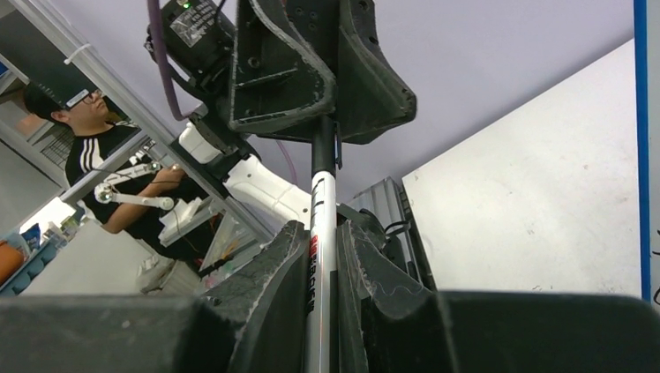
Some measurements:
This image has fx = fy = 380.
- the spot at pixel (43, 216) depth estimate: 101.1 in
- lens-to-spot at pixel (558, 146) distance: 21.9 in
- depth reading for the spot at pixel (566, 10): 24.5 in
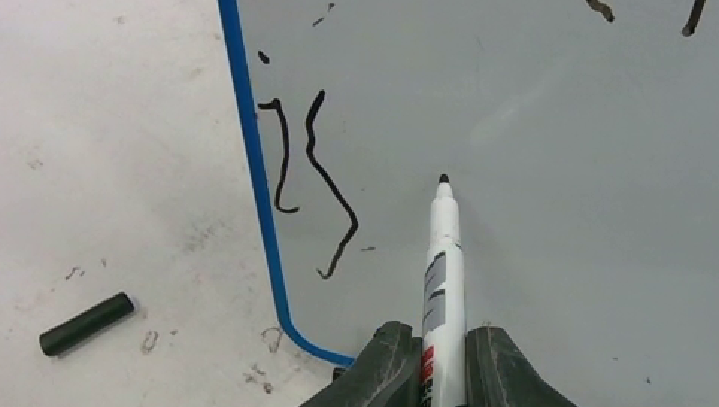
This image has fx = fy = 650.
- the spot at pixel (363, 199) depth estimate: 8.6 in
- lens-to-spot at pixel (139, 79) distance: 16.8 in
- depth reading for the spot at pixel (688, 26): 5.7 in
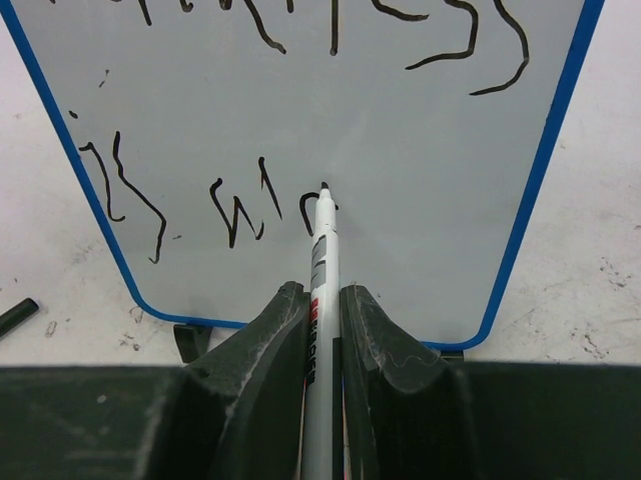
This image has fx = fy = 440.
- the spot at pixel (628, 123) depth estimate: 14.0 in
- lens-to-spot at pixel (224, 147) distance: 7.4 in
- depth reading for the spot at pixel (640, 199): 12.4 in
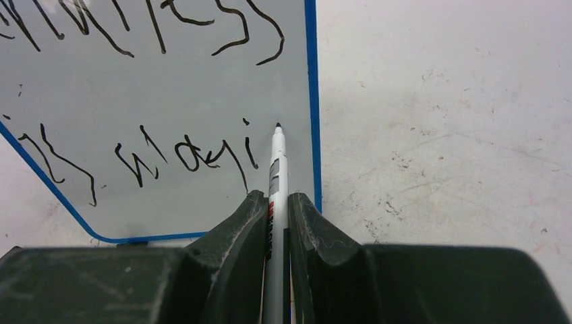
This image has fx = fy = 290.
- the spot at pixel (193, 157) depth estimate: 8.3 in
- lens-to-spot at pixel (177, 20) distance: 6.0 in
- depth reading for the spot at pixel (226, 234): 3.4 in
